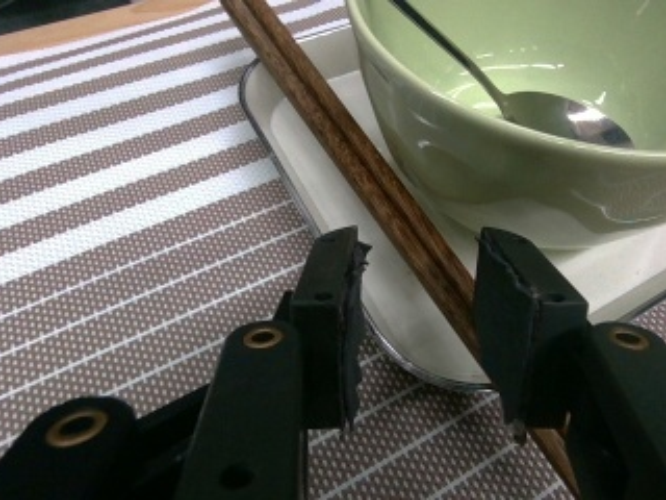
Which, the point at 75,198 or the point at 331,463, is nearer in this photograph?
the point at 331,463

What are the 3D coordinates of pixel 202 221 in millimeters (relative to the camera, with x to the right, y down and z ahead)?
(-43, -9, 158)

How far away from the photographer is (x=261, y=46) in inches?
6.52

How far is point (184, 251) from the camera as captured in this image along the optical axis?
0.151 meters

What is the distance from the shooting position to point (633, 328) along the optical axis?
0.068m

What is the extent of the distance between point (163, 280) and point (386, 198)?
0.074 meters

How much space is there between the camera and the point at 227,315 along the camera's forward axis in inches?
5.43

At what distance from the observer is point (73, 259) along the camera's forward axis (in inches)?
5.99

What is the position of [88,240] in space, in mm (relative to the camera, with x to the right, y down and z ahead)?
(-80, -3, 156)

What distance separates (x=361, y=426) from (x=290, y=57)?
12.3 centimetres

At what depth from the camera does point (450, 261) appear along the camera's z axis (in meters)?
0.106

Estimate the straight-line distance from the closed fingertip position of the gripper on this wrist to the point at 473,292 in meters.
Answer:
0.020

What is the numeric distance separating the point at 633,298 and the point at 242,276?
12.1 centimetres

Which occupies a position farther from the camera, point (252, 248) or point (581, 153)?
point (252, 248)

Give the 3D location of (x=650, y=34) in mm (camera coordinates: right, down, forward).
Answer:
(106, -72, 140)

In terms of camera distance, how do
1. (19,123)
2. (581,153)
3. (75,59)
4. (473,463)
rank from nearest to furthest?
(581,153) → (473,463) → (19,123) → (75,59)

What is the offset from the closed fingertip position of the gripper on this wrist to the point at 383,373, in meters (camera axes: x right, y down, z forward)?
(-0.006, 0.027, 0.013)

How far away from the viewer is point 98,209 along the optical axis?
0.163 m

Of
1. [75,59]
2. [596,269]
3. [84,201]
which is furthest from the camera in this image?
[75,59]

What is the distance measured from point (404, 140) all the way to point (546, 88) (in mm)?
88

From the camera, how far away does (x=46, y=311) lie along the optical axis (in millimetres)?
143

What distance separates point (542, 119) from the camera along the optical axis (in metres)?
0.143

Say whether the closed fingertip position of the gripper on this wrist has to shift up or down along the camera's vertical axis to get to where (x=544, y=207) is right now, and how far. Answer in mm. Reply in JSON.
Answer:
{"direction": "up", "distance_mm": 17}

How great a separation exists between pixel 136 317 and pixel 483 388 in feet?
0.335

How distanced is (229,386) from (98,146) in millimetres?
151

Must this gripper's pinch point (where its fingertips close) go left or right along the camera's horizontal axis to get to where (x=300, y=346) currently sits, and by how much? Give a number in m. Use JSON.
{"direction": "left", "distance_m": 0.026}

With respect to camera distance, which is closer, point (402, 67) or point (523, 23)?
point (402, 67)
